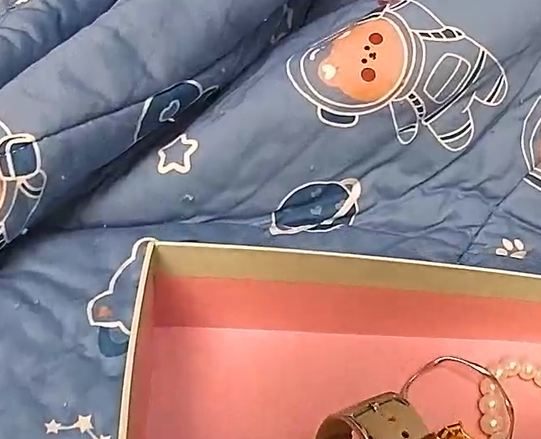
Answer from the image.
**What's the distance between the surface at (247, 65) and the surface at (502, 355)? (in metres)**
Straight line: 0.199 m.

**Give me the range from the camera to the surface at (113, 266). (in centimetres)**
Somewhere near 22.3 cm.

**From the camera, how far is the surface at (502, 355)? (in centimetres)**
Its depth is about 21.8 cm.

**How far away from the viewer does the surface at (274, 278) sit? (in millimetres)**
That's 191 mm.

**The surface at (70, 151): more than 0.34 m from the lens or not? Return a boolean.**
false

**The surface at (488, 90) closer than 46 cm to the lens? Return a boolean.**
true

